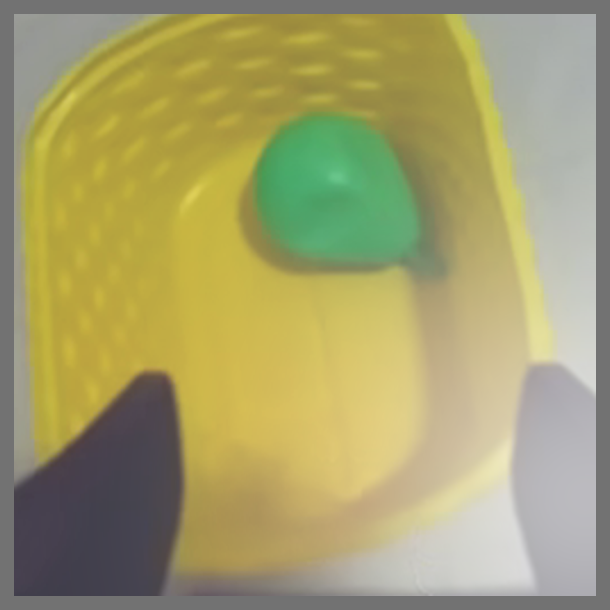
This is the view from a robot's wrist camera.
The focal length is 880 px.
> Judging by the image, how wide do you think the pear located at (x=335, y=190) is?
2.9 in.
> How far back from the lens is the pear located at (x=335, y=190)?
15.7 in.
